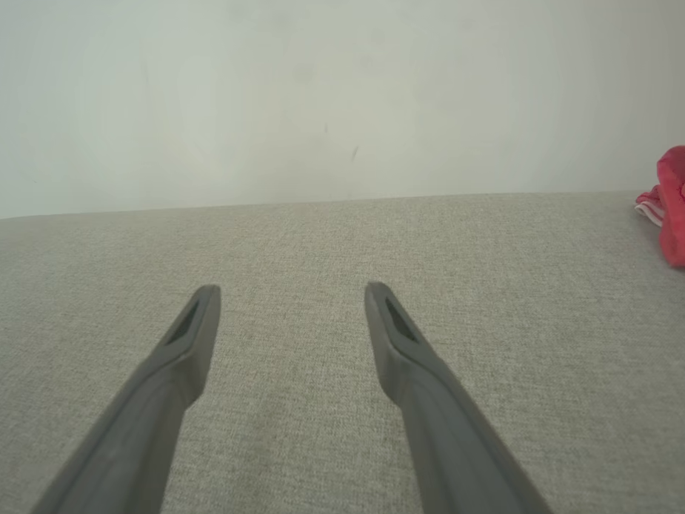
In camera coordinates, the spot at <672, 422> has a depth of 12.8 cm.
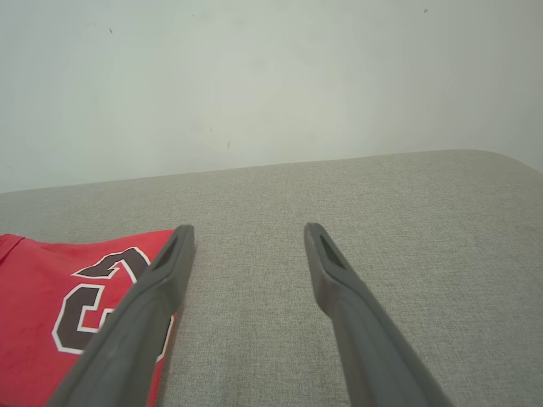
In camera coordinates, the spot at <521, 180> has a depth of 34.8 cm.
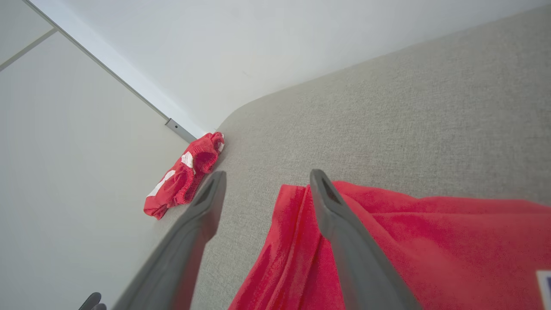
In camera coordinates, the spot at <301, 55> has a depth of 52.6 cm.
